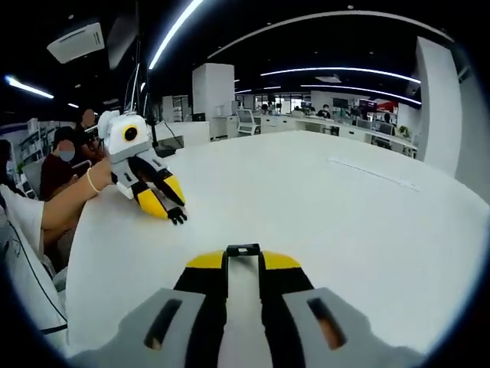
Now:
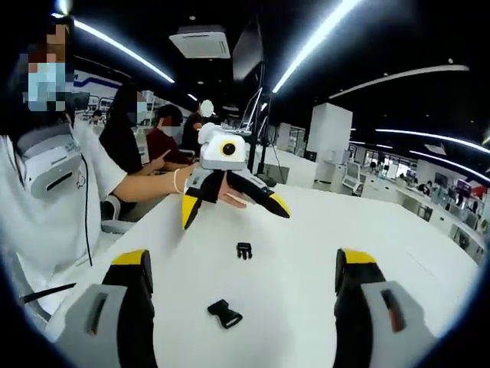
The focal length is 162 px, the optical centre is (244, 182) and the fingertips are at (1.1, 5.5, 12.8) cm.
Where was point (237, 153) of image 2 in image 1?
[140, 134]
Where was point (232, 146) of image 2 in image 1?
[133, 129]
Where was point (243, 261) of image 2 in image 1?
[180, 225]
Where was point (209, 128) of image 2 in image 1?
[106, 117]
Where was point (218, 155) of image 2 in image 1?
[122, 143]
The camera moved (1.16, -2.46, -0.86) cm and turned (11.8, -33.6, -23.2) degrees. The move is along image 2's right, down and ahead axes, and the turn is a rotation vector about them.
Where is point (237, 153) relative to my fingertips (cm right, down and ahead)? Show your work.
In image 1: (140, 134)
Lens distortion: too large to triangulate
Depth by eye ≈ 28.1 cm
Right of the camera = (x − centre x) × depth ÷ focal length = (237 − 244) × 28.1 ÷ 162 = -1.2 cm
Down from the camera = (y − centre y) × depth ÷ focal length = (153 − 182) × 28.1 ÷ 162 = -5.0 cm
Offset = (right, down, depth) − fingertips = (-1.2, -5.0, 28.1) − (1.1, 5.5, 12.8) = (-2.3, -10.5, 15.3) cm
Between the fingers? no
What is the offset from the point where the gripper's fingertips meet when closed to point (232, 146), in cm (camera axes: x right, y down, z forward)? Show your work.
In image 1: (133, 129)
Lens distortion: too large to triangulate
Depth by eye ≈ 27.0 cm
Right of the camera = (x − centre x) × depth ÷ focal length = (232 − 244) × 27.0 ÷ 162 = -2.0 cm
Down from the camera = (y − centre y) × depth ÷ focal length = (146 − 182) × 27.0 ÷ 162 = -6.0 cm
Offset = (right, down, depth) − fingertips = (-2.0, -6.0, 27.0) − (1.1, 5.5, 12.8) = (-3.1, -11.5, 14.2) cm
Between the fingers? no
